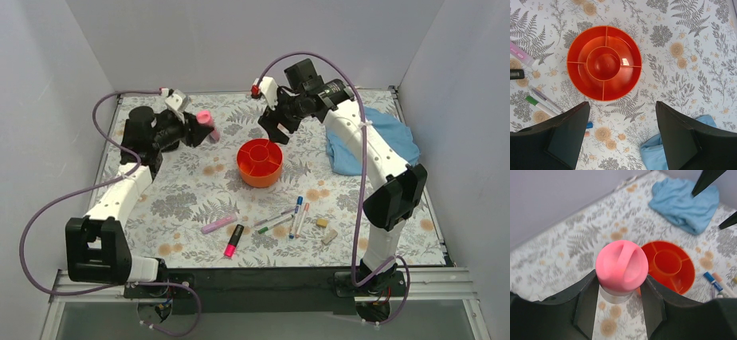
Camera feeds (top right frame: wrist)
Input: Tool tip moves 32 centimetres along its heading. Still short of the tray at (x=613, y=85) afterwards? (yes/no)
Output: no
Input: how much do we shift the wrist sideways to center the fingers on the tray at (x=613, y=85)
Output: Relative to the jaws, the side-to-side position of the tray at (x=613, y=85) is 2.4 centimetres left.
